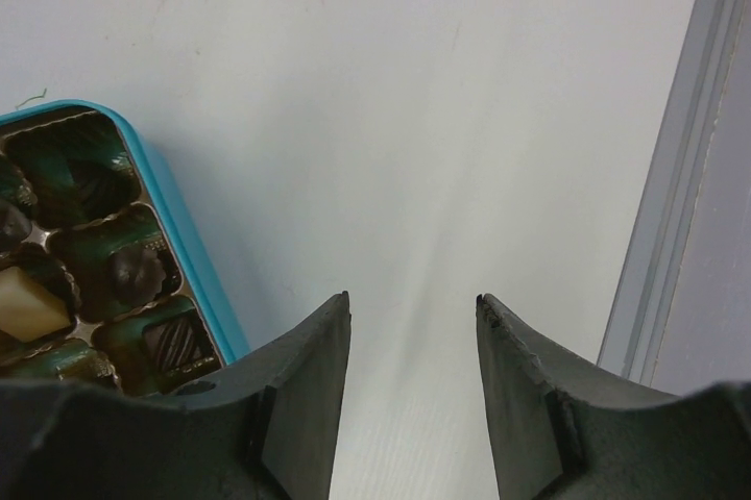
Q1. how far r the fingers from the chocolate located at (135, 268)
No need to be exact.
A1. About 14 cm.

